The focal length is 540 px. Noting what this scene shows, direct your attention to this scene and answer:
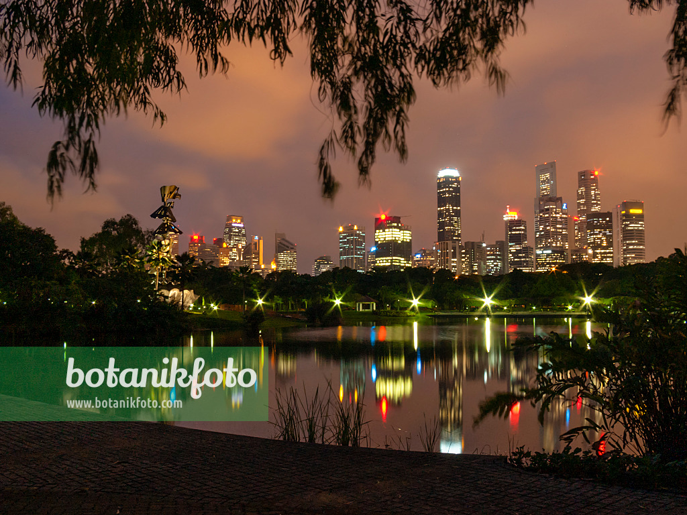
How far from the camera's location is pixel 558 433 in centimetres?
944

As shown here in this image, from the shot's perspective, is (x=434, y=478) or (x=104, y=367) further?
(x=104, y=367)

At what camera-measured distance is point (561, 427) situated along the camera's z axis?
9.81 meters

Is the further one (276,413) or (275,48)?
(276,413)

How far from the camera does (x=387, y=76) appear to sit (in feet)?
11.2

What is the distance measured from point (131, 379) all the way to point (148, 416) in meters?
5.43

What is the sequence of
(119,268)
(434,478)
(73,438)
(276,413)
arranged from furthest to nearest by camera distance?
(119,268), (276,413), (73,438), (434,478)

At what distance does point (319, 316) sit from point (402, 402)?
122ft

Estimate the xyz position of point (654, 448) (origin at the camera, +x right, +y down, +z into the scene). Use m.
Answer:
(3.14, 1.93, 5.44)

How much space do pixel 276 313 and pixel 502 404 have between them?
5401cm

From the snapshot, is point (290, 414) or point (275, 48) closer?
point (275, 48)

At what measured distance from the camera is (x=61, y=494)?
13.6ft

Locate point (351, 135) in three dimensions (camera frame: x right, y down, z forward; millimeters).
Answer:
(48, -765, 3367)

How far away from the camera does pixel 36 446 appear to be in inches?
219

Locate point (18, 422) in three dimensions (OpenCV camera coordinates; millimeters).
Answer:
(-4026, 2048, 6676)

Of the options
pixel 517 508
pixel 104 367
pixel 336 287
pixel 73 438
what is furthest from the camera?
pixel 336 287

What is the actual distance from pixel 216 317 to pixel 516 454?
42.8 meters

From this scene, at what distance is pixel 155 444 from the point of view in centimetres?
575

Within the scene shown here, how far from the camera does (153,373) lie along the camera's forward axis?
55.2 feet

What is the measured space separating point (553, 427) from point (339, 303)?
57.5 meters

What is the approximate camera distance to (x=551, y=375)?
6145 mm

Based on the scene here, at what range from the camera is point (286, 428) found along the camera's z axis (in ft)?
23.8

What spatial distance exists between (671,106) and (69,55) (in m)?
3.64
